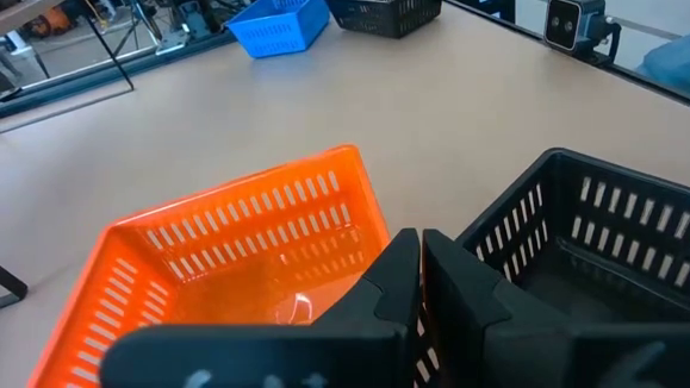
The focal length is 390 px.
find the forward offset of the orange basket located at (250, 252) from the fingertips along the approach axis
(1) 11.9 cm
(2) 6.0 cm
1
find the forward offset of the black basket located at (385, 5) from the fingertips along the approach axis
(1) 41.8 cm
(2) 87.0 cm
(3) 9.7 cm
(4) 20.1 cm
1
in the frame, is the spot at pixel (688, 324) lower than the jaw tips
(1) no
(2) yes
2
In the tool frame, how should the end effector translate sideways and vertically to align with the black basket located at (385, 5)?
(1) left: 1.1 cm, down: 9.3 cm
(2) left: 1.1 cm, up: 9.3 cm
2
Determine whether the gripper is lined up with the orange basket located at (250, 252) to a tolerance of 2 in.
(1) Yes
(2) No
2
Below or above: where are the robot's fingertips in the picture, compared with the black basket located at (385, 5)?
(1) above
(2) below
2
